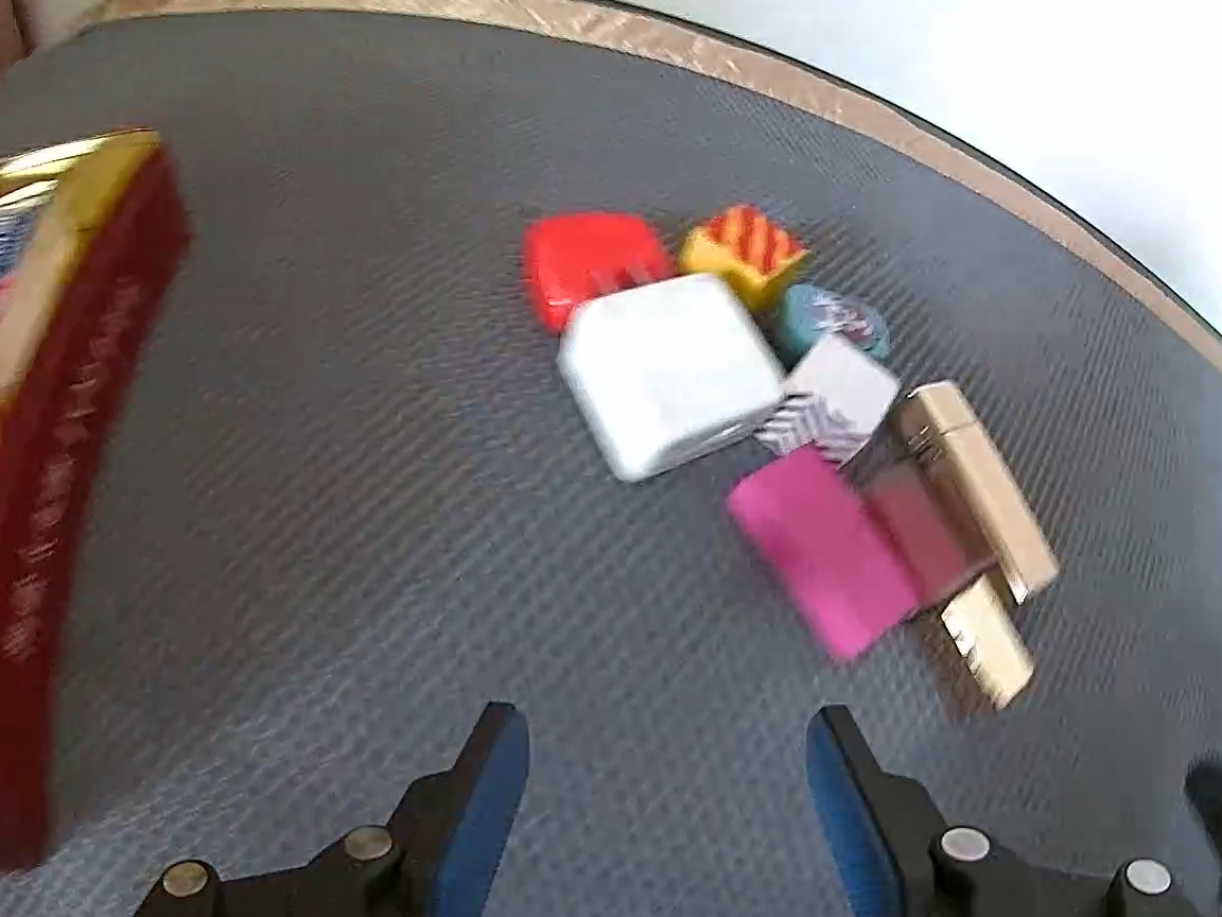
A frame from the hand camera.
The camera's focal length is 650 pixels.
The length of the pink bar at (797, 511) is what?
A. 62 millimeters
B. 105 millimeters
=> A.
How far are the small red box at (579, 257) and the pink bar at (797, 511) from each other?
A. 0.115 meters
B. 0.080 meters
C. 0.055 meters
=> A.
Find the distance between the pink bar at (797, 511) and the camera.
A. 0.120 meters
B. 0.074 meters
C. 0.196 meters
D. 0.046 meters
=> C.
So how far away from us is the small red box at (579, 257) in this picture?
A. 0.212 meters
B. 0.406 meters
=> A.
